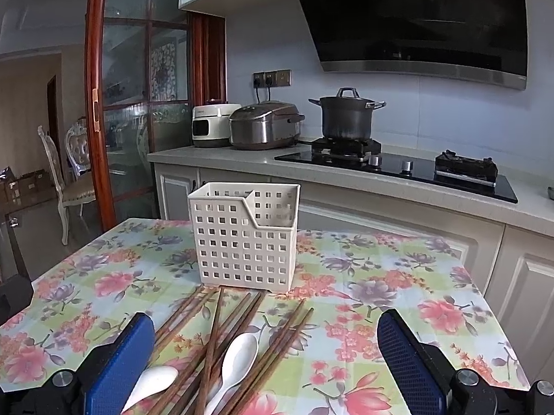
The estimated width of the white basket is 14.7 cm.
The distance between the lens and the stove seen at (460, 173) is 79.4 cm.
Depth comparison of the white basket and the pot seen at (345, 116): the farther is the pot.
